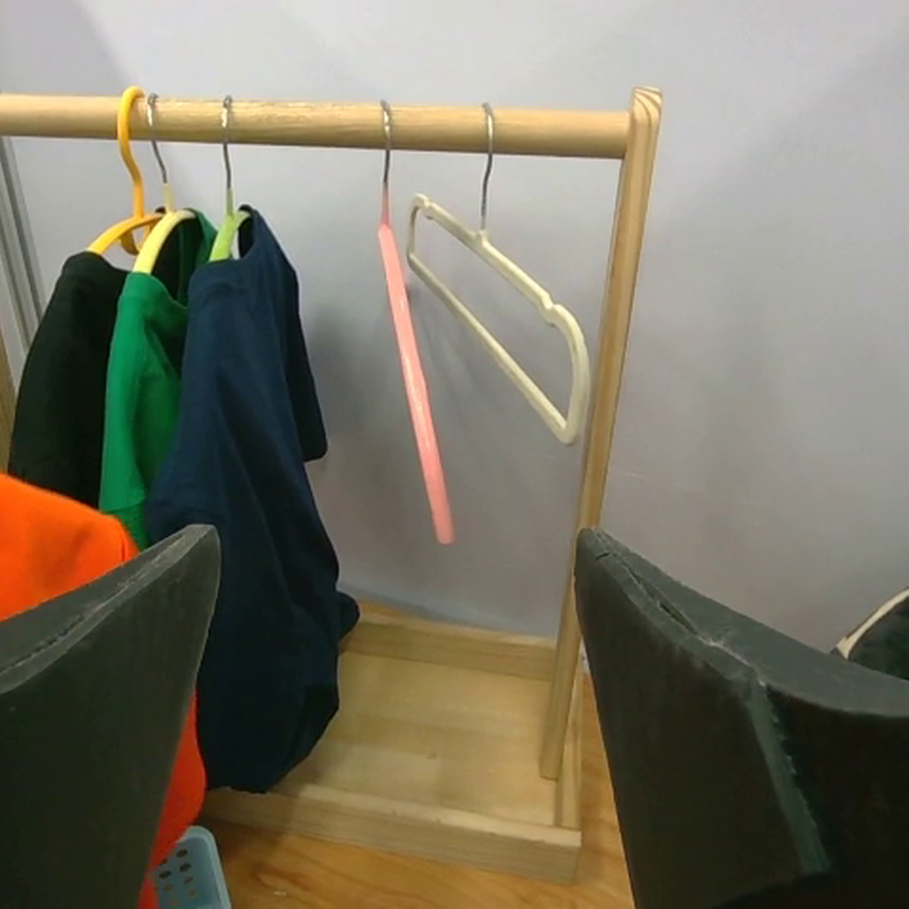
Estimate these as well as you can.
**Is the t-shirt at (249, 434) lost if only the left half of the frame is kept?**
No

**Which side edge, right or left, could the t-shirt at (249, 434) reach only after the longer sideways trip?**
Right

**Seen from the wrist camera, if the arm fetches the metal hook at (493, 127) and brings it back to the gripper's starting point, is the trip out a move to the left?**
No

